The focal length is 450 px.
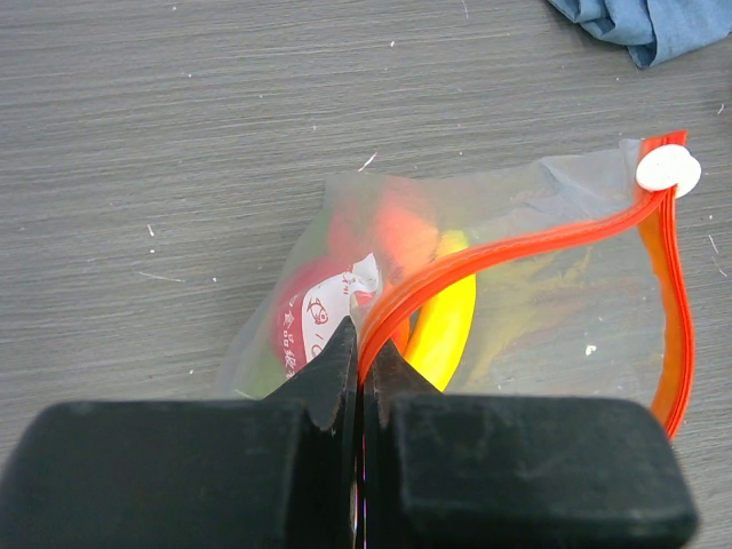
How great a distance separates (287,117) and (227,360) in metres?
0.211

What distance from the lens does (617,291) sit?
374mm

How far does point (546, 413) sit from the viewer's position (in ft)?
0.112

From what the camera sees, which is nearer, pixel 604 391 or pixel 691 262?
pixel 604 391

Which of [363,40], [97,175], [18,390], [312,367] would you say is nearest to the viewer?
[312,367]

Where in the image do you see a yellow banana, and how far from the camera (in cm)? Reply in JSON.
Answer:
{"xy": [448, 326], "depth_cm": 25.7}

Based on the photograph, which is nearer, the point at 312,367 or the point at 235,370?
the point at 312,367

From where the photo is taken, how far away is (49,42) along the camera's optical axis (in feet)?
1.277

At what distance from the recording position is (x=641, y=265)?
38.0 cm

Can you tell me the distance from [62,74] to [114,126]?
0.069 meters

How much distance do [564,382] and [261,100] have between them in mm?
347

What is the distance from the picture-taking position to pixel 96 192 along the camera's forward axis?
363 millimetres

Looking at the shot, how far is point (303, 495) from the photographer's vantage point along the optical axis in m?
0.044

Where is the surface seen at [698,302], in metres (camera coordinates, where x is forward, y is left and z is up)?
(0.376, -0.282, -0.022)

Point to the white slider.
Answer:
(669, 169)

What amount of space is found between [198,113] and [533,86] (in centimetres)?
30.2

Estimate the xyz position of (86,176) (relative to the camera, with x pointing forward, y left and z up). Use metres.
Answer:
(0.365, 0.230, 0.082)

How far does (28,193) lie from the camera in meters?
0.359

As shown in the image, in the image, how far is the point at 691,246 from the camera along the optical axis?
1.269ft
